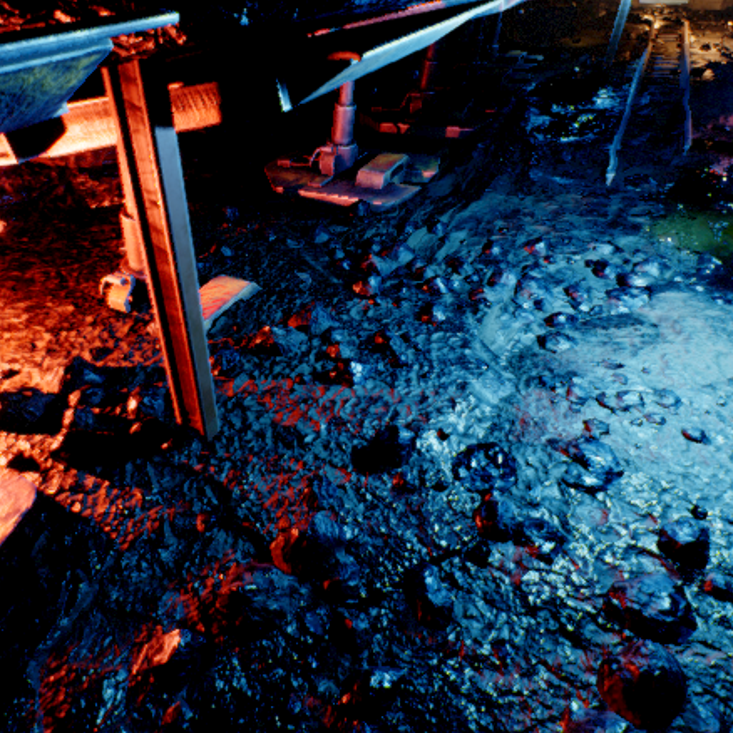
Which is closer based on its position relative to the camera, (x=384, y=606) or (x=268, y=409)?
(x=384, y=606)

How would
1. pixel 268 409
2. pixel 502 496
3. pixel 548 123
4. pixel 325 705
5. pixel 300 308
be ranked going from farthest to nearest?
pixel 548 123 → pixel 300 308 → pixel 268 409 → pixel 502 496 → pixel 325 705

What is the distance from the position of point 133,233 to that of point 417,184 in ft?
12.5

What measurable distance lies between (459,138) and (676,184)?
3032 mm

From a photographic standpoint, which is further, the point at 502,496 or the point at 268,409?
the point at 268,409

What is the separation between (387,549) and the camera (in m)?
2.70

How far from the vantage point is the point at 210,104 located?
199 centimetres

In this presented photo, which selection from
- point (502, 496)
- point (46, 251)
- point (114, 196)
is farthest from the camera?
point (114, 196)

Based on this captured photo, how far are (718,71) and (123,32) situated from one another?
45.2 ft

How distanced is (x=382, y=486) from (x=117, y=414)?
5.35ft

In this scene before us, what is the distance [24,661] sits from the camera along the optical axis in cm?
220

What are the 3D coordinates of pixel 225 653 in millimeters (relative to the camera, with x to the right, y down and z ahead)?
(-589, 1170, 2339)

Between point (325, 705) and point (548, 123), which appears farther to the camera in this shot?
point (548, 123)

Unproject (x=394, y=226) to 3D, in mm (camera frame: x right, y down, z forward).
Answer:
(289, -1490, 5548)

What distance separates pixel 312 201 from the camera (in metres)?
5.94

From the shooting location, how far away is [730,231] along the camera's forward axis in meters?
5.57

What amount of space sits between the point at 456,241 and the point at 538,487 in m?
3.05

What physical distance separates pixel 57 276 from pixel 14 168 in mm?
1566

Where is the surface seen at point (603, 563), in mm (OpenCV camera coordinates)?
(1100, 900, 2689)

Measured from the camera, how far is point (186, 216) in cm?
223

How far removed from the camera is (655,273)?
481 centimetres

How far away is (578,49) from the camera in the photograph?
551 inches

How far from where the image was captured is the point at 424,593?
2.50 m
